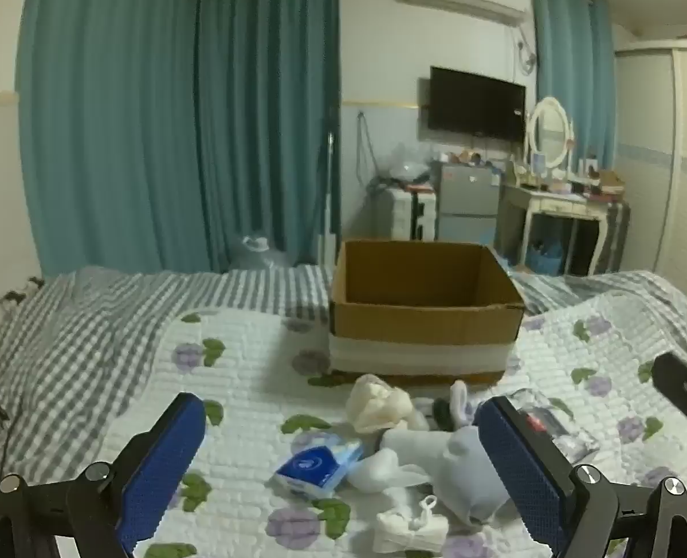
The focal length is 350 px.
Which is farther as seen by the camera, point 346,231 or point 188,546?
point 346,231

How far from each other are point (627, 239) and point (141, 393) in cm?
302.6

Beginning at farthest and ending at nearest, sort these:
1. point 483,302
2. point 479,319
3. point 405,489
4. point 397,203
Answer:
1. point 397,203
2. point 483,302
3. point 479,319
4. point 405,489

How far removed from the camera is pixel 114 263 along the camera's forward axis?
3.646 ft

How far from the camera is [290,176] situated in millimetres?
2211

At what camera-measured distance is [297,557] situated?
205mm

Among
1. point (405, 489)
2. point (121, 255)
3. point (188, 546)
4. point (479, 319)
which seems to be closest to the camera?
point (188, 546)

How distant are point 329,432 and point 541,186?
222.1 cm

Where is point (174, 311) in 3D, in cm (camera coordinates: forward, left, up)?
(49.7, 25.9, -4.8)

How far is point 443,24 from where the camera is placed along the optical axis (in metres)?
1.860

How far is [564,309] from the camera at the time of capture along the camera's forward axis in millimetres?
510

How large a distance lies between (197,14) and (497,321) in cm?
244.5

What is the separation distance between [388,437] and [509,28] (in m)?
2.754

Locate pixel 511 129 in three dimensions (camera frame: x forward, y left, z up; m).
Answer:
(2.088, -1.153, 1.048)

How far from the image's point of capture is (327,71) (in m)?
2.004

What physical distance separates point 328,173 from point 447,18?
4.611ft

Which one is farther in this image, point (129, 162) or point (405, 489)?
point (129, 162)

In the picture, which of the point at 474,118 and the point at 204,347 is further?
the point at 474,118

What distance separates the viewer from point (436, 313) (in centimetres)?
34.8

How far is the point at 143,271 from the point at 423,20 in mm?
2245

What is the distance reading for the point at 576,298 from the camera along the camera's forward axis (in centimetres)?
57.2

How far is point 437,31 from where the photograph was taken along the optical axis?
6.159ft

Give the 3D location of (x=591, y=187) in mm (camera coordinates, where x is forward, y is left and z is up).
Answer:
(1977, -1731, 673)
